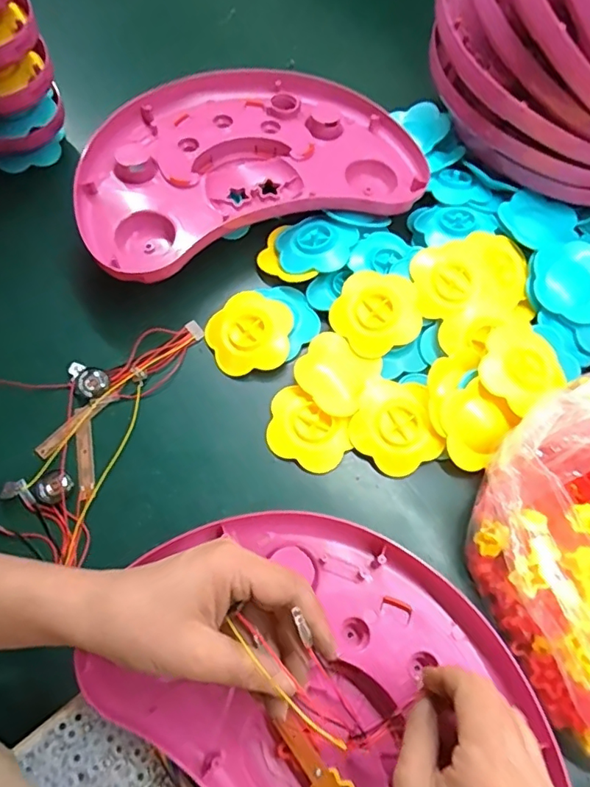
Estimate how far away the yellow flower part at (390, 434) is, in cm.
44.1
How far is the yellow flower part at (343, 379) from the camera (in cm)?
45.6
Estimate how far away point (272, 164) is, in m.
0.508
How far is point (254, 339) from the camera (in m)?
0.463
